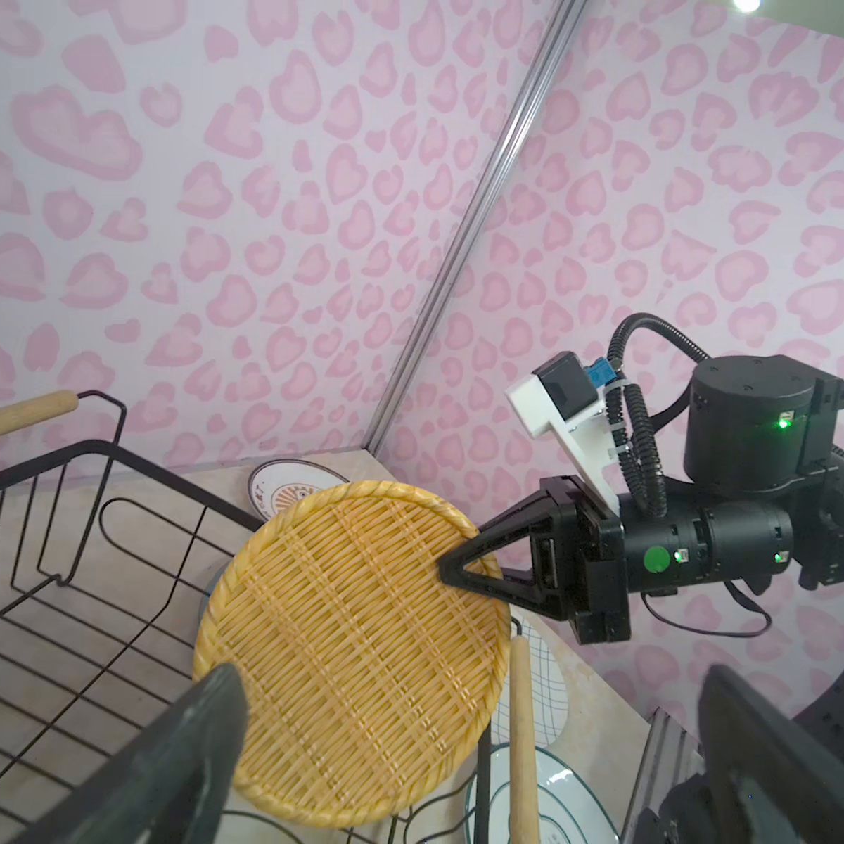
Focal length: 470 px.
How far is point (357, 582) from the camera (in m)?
0.281
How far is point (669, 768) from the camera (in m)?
0.681
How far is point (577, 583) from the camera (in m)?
0.271
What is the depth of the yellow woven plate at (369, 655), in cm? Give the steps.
Physical span ≈ 17.7 cm
Edge pixels: (299, 502), (410, 804)
Span in the image = √((410 − 299)² + (804 − 502)²) = 322 px
Distance from the camera = focal length × physical span / span in the image = 470 × 17.7 / 322 = 25.8 cm
